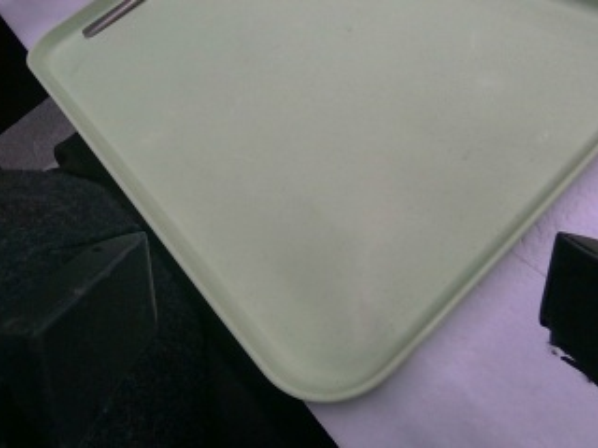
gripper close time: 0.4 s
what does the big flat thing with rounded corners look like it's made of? it looks like it's made of plastic.
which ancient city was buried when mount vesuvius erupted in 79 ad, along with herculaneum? pompeii
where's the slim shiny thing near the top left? it's on the tray, close to its edge.
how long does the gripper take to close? it takes 0.4 s to close.
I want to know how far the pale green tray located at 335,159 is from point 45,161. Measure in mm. 1179 mm.
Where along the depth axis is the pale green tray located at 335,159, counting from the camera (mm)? 219 mm.
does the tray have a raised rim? yes, it does
